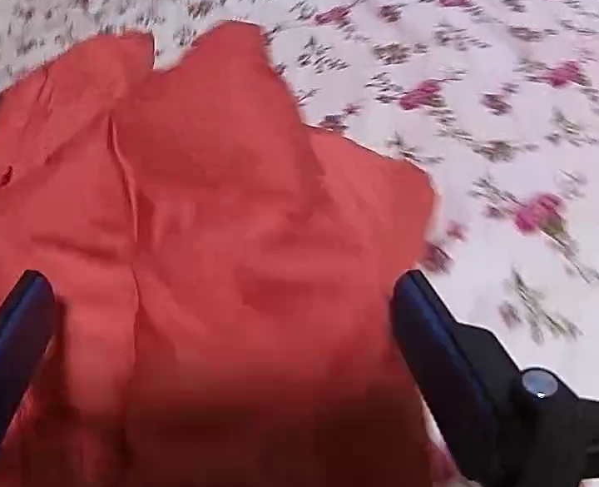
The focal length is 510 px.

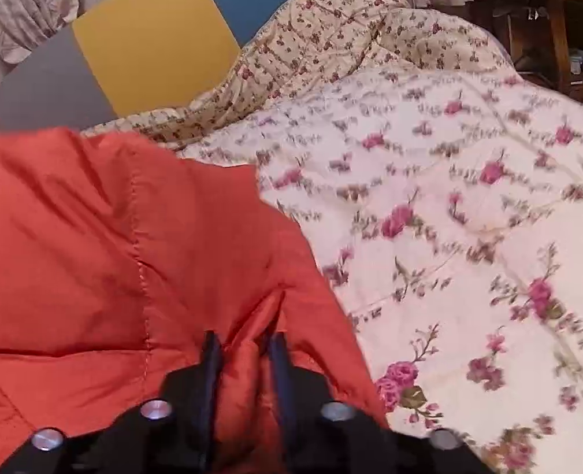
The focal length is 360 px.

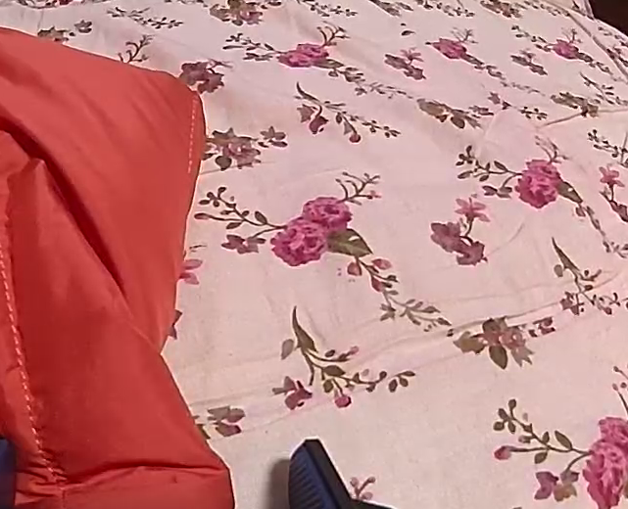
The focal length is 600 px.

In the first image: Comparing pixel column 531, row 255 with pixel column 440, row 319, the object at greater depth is pixel column 531, row 255.
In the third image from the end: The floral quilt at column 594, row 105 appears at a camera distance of 276 mm.
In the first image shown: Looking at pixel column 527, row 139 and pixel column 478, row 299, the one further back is pixel column 527, row 139.
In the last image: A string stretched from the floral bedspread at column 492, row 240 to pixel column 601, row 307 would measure 44 mm.
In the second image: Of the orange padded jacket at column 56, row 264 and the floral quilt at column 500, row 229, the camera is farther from the floral quilt.
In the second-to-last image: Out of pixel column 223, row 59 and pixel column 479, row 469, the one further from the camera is pixel column 223, row 59.
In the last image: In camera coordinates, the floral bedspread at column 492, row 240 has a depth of 196 mm.
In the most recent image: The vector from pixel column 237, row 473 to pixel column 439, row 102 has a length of 191 mm.
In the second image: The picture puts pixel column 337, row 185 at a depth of 287 mm.
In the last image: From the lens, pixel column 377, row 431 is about 138 mm away.
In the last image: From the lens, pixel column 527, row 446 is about 141 mm away.
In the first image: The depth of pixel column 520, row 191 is 252 mm.
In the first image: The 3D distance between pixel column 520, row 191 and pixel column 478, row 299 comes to 68 mm.
